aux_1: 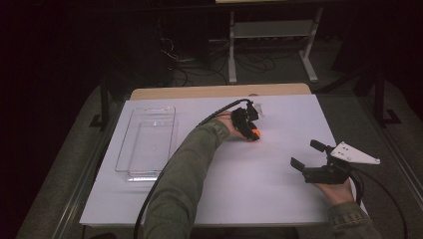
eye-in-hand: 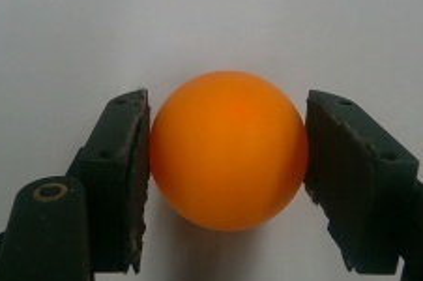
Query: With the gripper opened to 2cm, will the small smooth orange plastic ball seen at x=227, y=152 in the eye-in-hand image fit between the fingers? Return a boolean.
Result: false
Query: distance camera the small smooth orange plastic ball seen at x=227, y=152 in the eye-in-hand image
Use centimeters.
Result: 7.6
